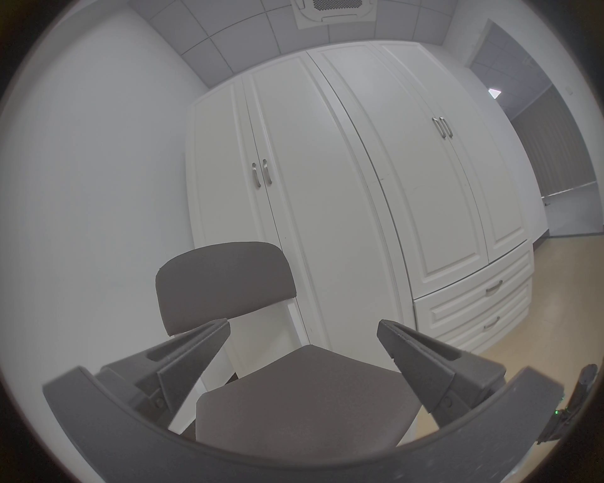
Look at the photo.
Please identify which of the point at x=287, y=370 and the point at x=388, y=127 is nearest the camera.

The point at x=287, y=370

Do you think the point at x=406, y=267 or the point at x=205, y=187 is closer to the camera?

The point at x=406, y=267

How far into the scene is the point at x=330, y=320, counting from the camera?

~0.538 metres

